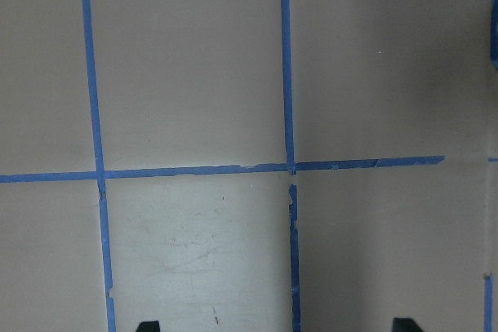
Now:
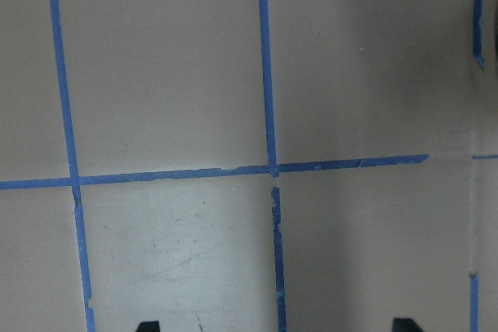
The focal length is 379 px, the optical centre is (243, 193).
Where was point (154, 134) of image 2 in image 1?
[177, 131]
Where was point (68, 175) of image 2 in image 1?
[94, 169]
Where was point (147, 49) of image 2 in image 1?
[172, 50]
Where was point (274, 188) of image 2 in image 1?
[292, 186]
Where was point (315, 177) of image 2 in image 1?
[332, 176]
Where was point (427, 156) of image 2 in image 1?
[443, 157]
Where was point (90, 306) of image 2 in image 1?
[110, 296]
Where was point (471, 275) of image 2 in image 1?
[485, 276]
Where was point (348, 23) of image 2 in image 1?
[367, 26]
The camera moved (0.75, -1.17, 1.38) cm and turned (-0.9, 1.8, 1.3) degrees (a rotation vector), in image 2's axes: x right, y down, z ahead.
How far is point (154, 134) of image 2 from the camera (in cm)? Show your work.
Same point in image 1: (177, 131)
Lens distortion: small
Without the rotation = (177, 131) rotated by (0.9, -1.8, -1.3) degrees = (163, 126)
Shift in x = 163 - 154 = 9 px, too small to triangulate
Depth by eye ≈ 44.4 cm
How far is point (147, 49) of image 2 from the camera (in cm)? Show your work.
Same point in image 1: (172, 50)
Lens distortion: small
Without the rotation = (172, 50) rotated by (0.9, -1.8, -1.3) degrees = (156, 44)
Shift in x = 156 - 147 = 9 px, too small to triangulate
Depth by eye ≈ 43.3 cm
